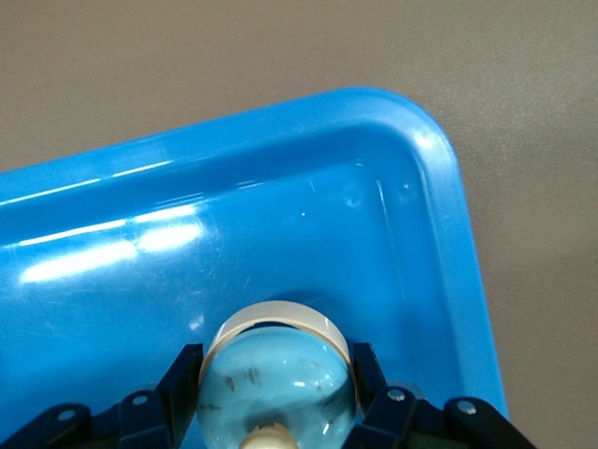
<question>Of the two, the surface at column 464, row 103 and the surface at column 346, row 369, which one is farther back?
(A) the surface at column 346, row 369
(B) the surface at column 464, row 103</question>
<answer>(B) the surface at column 464, row 103</answer>
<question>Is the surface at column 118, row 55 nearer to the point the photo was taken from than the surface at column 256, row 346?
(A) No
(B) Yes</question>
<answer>(A) No</answer>
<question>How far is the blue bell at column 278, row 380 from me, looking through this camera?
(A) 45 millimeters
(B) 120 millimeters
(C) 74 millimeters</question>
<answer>(B) 120 millimeters</answer>
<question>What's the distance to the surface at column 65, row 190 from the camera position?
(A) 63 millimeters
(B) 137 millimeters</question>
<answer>(B) 137 millimeters</answer>
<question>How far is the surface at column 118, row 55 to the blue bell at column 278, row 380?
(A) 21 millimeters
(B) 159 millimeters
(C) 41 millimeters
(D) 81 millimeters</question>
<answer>(B) 159 millimeters</answer>
